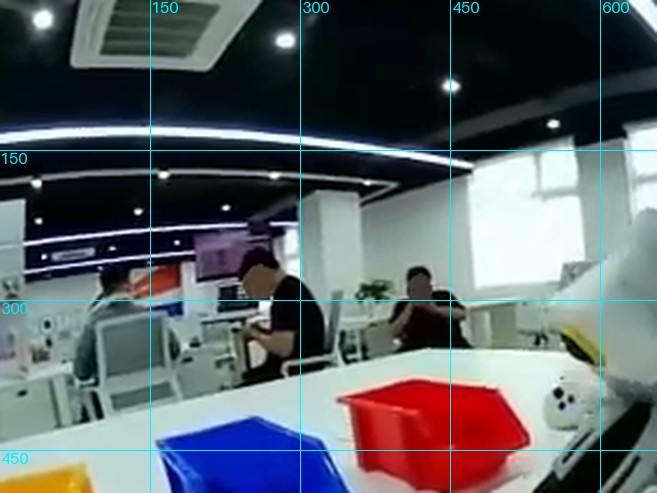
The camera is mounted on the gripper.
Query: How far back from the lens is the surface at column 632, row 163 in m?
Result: 4.23m
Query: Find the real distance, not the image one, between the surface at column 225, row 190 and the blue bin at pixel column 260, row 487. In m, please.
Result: 6.15m
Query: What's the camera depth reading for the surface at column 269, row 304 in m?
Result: 2.70m
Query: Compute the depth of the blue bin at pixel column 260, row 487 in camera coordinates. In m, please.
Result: 0.42m
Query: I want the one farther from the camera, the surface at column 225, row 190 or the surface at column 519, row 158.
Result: the surface at column 225, row 190
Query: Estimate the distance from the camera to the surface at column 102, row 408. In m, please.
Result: 2.32m
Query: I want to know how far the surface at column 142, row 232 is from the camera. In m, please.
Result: 6.33m
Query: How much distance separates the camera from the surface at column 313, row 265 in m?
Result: 6.19m
